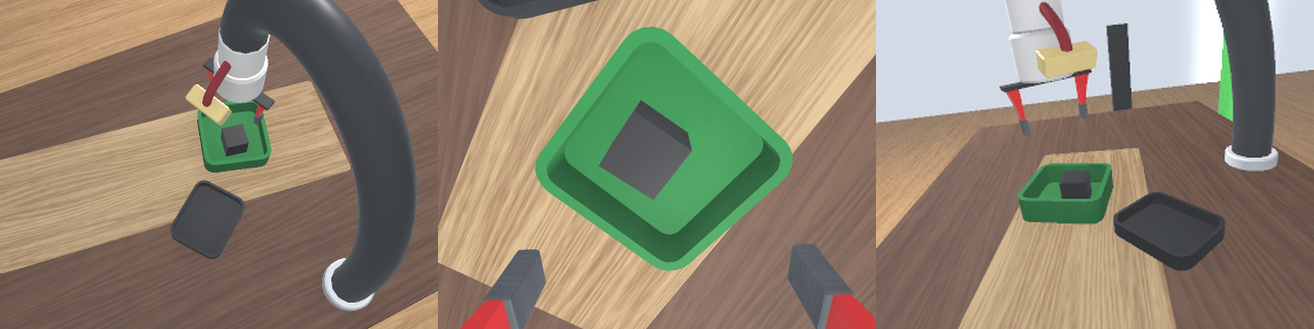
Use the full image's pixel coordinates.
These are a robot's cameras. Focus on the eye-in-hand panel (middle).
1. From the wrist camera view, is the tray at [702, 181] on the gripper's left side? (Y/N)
N.
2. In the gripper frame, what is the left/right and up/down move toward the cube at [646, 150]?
1.0 centimeters left, 1.3 centimeters up.
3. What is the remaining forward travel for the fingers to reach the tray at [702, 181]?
13.1 centimeters.
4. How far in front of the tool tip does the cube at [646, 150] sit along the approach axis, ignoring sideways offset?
8.9 centimeters.
